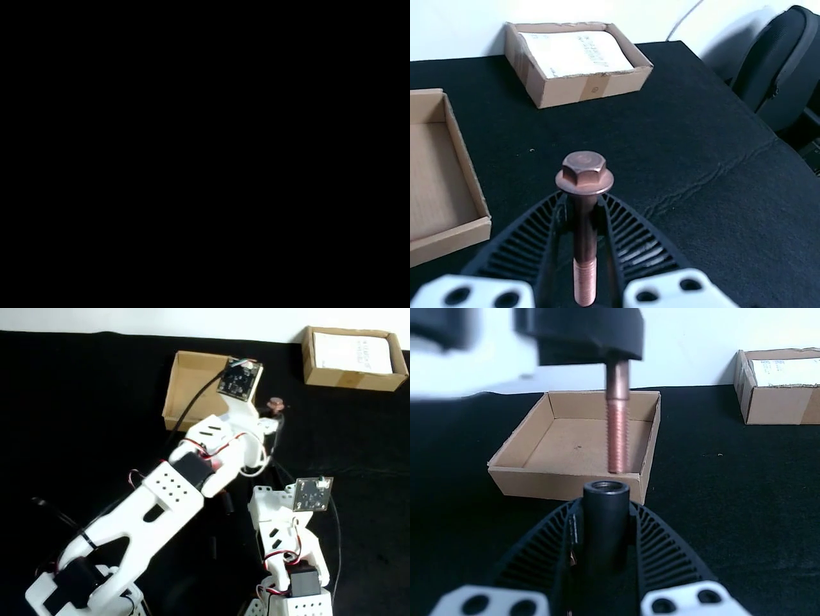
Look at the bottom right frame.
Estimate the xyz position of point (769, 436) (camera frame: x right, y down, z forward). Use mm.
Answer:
(173, -30, 343)

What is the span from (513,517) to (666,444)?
0.19 m

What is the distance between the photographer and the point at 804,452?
1.045 ft

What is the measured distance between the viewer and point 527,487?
0.967 feet

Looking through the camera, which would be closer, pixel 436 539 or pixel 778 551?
pixel 778 551

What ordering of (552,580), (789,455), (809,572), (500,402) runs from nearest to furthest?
(552,580), (809,572), (789,455), (500,402)

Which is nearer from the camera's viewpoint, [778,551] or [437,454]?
[778,551]

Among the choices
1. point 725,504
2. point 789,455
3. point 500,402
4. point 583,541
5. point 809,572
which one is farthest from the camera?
point 500,402

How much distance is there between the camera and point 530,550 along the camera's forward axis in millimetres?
94

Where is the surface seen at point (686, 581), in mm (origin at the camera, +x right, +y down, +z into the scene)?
(18, 34, 84)

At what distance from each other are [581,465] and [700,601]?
26.9cm

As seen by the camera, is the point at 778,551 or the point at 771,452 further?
the point at 771,452

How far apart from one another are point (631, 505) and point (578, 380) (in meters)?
0.38

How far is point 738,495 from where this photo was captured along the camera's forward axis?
0.923 feet

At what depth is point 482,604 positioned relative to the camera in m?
0.07

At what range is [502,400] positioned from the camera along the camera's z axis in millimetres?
481

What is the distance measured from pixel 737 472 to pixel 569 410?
0.23 metres

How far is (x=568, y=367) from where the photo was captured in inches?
17.96

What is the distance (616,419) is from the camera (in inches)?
4.52

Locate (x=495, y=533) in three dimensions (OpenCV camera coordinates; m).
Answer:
(-0.122, 0.069, 0.277)

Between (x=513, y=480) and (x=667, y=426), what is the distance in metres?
0.20

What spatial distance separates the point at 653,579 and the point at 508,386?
1.569ft

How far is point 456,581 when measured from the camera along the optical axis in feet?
0.80
